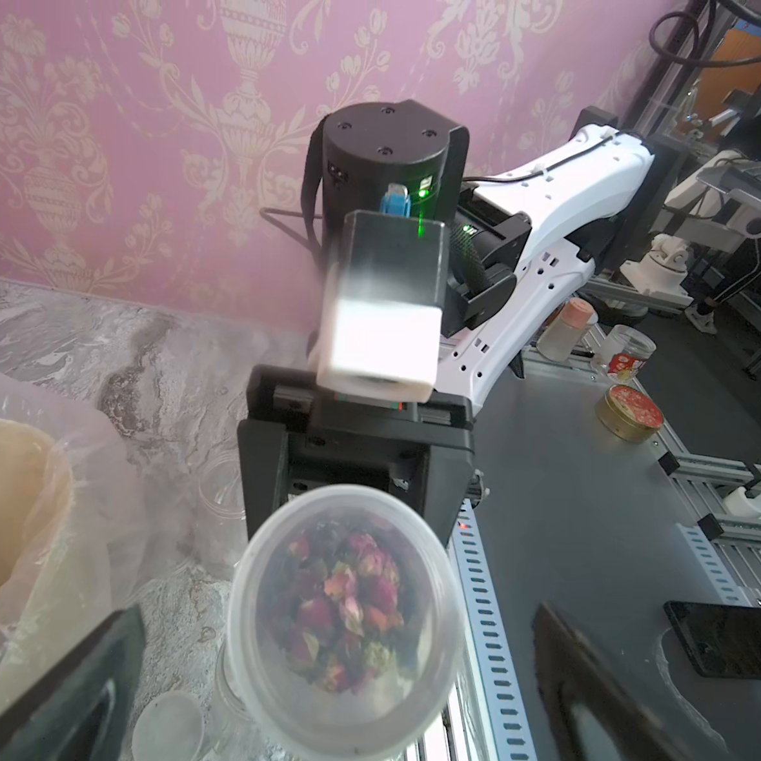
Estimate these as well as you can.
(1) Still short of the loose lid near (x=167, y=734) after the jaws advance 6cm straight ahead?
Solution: yes
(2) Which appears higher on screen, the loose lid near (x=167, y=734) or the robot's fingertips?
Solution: the robot's fingertips
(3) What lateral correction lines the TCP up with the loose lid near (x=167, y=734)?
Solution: 14.1cm to the left
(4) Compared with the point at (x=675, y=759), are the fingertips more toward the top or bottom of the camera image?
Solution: top
